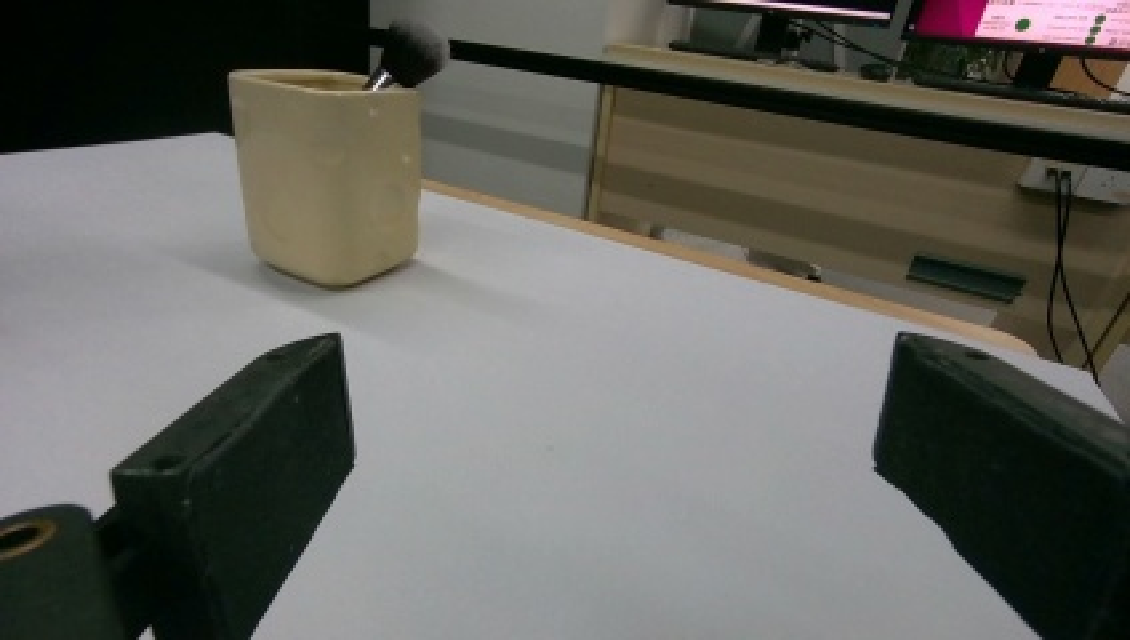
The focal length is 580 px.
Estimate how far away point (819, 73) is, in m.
1.342
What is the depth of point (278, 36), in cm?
115.7
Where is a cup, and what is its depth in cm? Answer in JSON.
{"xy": [329, 174], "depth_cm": 30.1}
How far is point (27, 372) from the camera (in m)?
0.235
